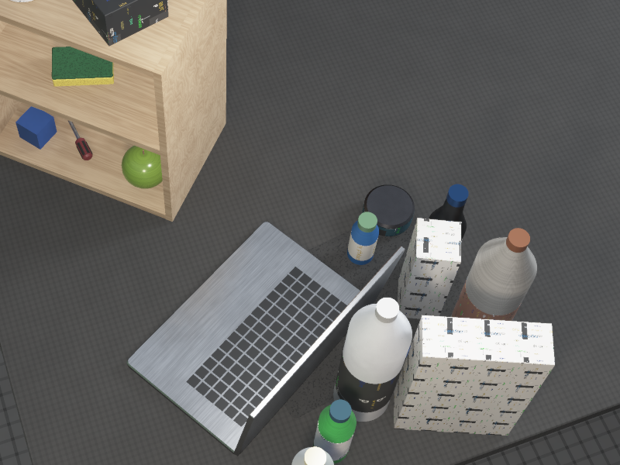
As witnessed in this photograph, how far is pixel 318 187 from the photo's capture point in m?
1.897

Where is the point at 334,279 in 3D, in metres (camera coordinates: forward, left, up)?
(1.799, -0.040, -0.076)

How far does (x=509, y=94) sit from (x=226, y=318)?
684 mm

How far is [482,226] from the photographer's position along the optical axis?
1.882 m

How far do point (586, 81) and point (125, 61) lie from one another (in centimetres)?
93.6

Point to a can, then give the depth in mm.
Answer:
(390,208), 1845 mm

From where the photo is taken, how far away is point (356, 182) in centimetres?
190.8

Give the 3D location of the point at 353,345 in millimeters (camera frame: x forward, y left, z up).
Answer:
(1502, -58, -152)

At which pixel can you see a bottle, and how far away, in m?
[363,239], 1.759 m

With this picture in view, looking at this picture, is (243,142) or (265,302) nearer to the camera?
(265,302)

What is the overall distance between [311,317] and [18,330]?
45.7 cm

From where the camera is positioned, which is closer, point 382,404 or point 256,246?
point 382,404

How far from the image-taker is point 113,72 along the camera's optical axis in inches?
68.00

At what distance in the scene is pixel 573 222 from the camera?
1.899 meters

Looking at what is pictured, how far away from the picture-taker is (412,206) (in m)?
1.851

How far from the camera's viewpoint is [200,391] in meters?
1.688

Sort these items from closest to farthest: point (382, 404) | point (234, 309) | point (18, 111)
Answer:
point (382, 404) < point (234, 309) < point (18, 111)

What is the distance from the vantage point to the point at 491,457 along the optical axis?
8.279ft

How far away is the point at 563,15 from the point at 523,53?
0.433ft
